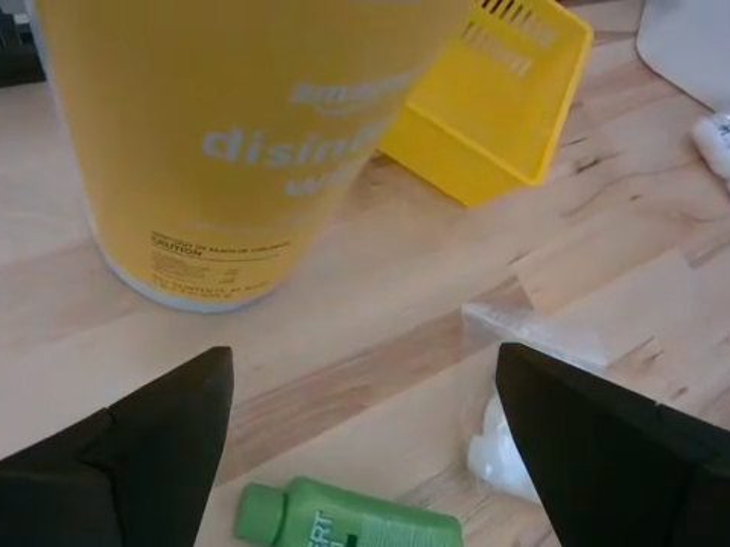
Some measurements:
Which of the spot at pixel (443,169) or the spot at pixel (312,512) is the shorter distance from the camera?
spot at pixel (312,512)
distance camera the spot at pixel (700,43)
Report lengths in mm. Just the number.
418
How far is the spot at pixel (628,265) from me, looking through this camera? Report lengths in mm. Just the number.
357
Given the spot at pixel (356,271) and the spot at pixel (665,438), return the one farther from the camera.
spot at pixel (356,271)
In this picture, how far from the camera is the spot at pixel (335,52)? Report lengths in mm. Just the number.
93
